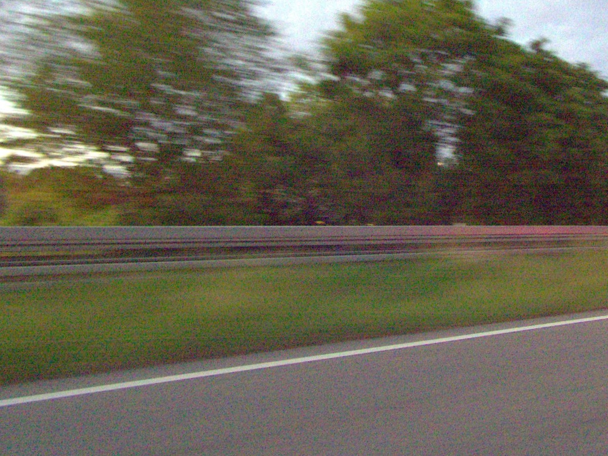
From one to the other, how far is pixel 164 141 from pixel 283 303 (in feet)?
49.1

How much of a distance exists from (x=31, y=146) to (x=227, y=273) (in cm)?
1680

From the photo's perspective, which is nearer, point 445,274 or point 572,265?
point 445,274

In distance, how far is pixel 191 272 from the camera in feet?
25.4

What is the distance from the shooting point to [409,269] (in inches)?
355

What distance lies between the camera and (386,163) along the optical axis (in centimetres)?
3134

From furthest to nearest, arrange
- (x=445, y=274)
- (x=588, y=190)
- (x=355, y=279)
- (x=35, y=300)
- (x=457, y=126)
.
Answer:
(x=588, y=190)
(x=457, y=126)
(x=445, y=274)
(x=355, y=279)
(x=35, y=300)

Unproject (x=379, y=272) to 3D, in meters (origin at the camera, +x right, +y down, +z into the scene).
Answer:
(1.31, 0.74, 8.64)

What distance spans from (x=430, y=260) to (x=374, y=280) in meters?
1.75

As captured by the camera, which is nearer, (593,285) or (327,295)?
(327,295)

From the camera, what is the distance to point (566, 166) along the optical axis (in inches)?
1136

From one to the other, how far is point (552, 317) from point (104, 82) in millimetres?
13626

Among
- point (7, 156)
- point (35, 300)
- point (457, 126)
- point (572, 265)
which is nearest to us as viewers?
point (35, 300)

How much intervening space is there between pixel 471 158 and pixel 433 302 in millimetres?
22738

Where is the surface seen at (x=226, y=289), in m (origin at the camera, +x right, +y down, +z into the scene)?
(-1.00, 0.77, 6.95)

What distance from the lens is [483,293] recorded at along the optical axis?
7.55 m

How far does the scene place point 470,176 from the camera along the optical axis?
28635 millimetres

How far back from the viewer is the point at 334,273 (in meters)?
7.80

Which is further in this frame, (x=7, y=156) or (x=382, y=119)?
(x=382, y=119)

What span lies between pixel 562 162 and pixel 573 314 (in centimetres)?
2477

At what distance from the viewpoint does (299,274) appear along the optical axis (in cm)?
790

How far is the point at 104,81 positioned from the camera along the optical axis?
1567cm

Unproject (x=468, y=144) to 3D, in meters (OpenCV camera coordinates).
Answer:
(8.84, -4.31, 26.59)
